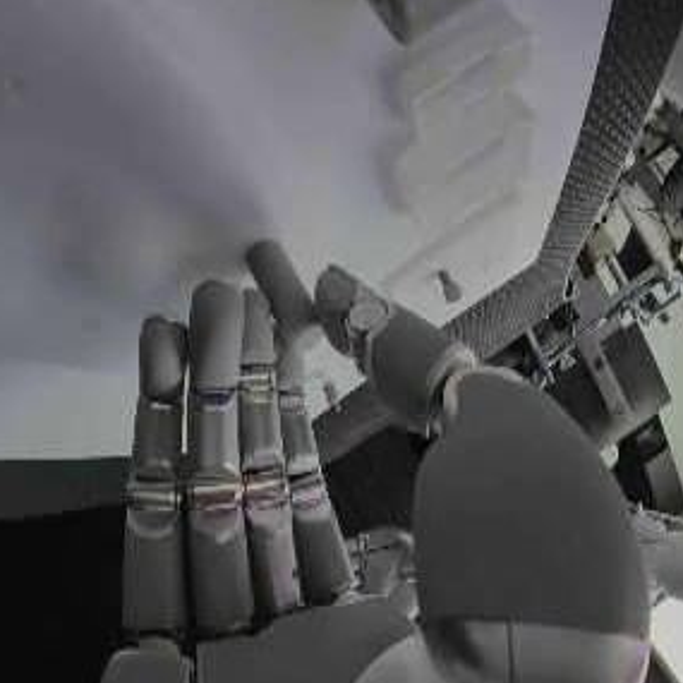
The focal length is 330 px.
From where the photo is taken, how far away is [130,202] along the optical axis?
9.6 cm

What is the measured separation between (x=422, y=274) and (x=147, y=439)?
204mm

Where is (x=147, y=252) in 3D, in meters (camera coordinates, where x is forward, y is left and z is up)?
(0.114, 0.076, 0.030)

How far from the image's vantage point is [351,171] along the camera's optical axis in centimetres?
13.7

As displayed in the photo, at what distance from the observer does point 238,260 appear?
5.68 inches

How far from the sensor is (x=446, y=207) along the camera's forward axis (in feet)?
0.61

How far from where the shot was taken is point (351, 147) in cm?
12.7

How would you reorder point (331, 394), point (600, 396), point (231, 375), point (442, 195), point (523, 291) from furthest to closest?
point (600, 396)
point (523, 291)
point (331, 394)
point (442, 195)
point (231, 375)

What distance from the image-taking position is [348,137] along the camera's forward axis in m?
0.12

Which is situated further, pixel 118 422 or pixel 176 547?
pixel 118 422

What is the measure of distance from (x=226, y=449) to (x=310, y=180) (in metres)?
0.09

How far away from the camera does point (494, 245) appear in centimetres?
25.0

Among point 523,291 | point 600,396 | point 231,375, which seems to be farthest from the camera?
point 600,396

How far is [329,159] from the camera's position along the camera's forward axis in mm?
127

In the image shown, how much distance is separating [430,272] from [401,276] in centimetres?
2.7

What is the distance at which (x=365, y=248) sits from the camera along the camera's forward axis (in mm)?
185

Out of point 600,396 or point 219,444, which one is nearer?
point 219,444

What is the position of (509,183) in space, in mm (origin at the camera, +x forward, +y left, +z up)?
(189, -107, 87)

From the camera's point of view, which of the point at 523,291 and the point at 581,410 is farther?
the point at 581,410

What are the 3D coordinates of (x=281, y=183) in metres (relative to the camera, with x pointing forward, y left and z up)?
(0.125, 0.024, 0.051)

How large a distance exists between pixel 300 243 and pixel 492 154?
115 mm

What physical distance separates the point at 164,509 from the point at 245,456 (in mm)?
27

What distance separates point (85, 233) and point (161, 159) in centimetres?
3.5
